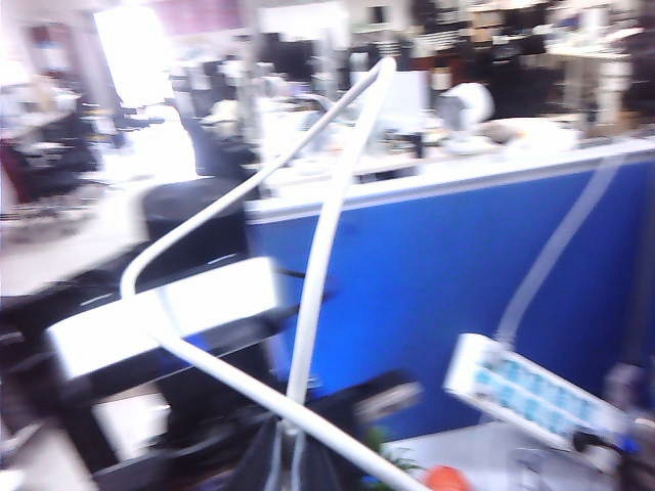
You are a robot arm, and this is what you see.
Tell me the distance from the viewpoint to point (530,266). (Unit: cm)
The depth is 68.2 centimeters.
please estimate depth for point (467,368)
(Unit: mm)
Roughly 697 millimeters.
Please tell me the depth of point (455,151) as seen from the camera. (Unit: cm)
Roughly 225.0 centimeters from the viewpoint.
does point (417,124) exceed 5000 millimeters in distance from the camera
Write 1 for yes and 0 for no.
0
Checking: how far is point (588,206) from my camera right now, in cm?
About 65.3 centimeters from the camera.
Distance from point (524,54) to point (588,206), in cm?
Just about 399.9 centimeters.
